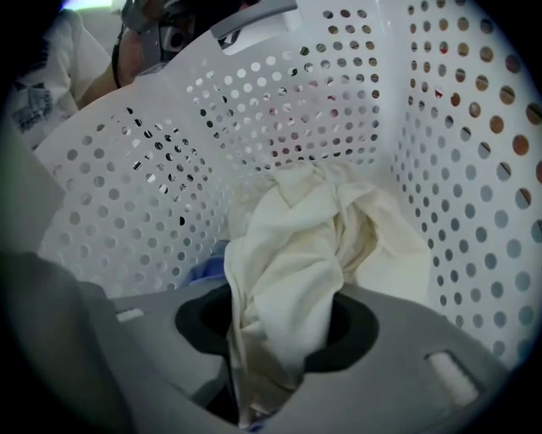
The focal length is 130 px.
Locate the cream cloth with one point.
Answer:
(297, 255)

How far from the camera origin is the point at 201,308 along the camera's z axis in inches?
2.18

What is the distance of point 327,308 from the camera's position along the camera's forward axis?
70 millimetres

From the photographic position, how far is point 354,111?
0.10 meters

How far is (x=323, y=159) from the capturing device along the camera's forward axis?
14.0cm

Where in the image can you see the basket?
[279, 93]
